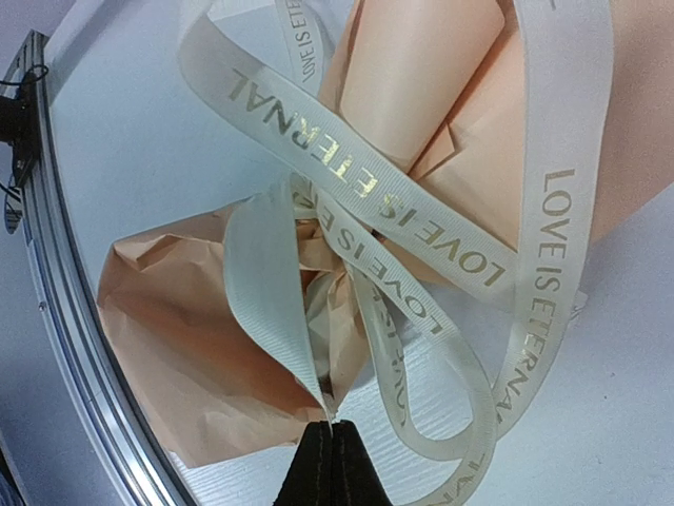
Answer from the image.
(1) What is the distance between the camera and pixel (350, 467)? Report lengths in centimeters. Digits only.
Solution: 6.8
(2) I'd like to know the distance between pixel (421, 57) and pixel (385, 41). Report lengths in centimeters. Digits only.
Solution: 1.2
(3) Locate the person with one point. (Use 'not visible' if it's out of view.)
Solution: not visible
